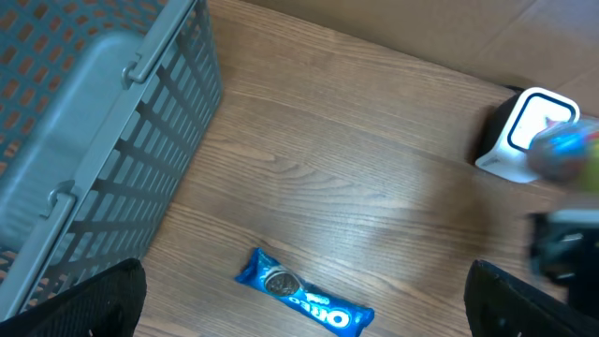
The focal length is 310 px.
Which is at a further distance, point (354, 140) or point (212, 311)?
point (354, 140)

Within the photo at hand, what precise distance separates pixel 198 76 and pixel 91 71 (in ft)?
0.873

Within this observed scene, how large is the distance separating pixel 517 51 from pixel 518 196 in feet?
0.743

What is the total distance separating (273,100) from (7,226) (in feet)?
1.400

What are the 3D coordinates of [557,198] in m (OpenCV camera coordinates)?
(0.422, 0.048, 0.496)

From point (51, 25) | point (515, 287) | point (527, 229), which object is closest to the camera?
point (515, 287)

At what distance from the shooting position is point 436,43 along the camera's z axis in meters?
0.490

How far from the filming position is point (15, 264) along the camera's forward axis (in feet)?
0.612

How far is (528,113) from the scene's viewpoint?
0.433 m

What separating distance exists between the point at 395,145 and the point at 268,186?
219mm

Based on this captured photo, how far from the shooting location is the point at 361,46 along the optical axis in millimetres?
536

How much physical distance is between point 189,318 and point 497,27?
0.604 m

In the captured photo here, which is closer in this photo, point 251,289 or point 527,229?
point 251,289

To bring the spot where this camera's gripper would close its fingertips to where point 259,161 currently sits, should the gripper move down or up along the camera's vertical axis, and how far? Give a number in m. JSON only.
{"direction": "up", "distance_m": 0.047}

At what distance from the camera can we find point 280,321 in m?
0.442

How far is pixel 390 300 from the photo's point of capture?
45.4 centimetres

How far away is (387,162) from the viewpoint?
1.626 feet

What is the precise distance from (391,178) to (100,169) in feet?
1.316

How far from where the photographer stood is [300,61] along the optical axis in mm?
525

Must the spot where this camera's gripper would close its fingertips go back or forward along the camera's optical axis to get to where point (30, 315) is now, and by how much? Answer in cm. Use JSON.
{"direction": "back", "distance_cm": 3.5}

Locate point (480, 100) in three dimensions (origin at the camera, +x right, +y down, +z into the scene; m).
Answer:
(0.311, -0.120, 0.524)

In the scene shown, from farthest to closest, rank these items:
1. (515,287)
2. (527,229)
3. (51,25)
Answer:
(527,229), (51,25), (515,287)

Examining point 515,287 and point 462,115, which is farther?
point 462,115

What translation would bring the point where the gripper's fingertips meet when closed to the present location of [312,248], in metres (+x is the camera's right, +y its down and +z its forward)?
(0.017, 0.086, 0.369)

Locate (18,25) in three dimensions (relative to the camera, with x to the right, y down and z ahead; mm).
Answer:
(-360, -183, 385)

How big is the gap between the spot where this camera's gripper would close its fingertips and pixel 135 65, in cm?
20.0

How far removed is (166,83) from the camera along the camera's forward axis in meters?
0.277
